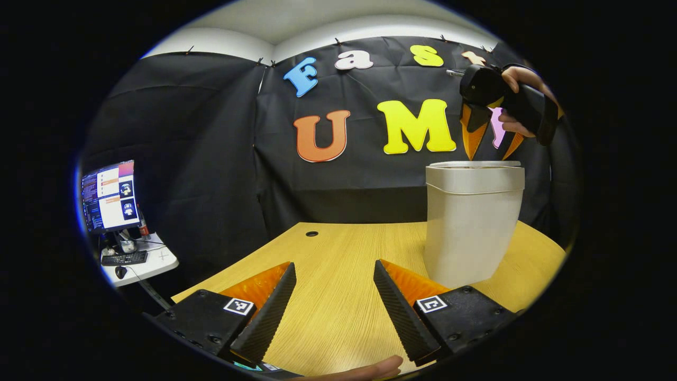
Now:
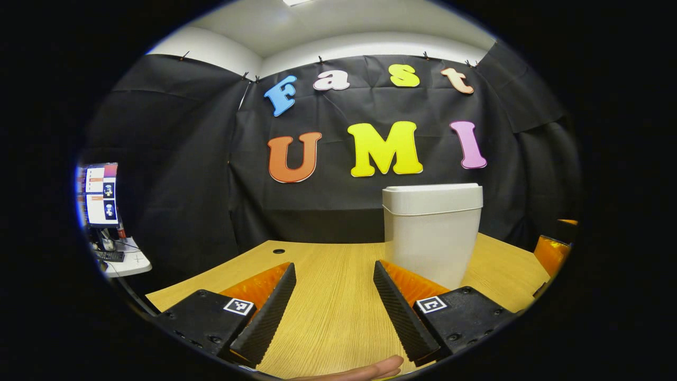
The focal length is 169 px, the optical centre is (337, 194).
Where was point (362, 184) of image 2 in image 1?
[395, 161]
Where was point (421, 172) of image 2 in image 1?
[454, 150]
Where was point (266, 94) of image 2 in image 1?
[286, 76]
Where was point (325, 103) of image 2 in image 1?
[350, 82]
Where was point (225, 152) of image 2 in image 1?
[248, 136]
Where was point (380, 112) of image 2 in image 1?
[408, 90]
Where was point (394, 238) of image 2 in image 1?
[442, 218]
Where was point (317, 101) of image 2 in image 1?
[341, 80]
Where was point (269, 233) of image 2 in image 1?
[300, 214]
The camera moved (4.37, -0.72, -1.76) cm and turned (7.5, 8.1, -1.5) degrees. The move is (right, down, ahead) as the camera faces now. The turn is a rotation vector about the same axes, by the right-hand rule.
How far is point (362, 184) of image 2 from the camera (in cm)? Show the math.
Same point in image 1: (395, 161)
Lens distortion: small
Corrected for the turn = (395, 161) rotated by (-7.5, -8.1, 1.5) degrees = (369, 185)
Shift in x = 369 - 362 = 7 px, too small to triangulate
Depth by eye: about 73.5 cm
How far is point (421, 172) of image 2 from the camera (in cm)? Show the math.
Same point in image 1: (454, 150)
Lens distortion: too large to triangulate
Depth by eye: about 67.9 cm
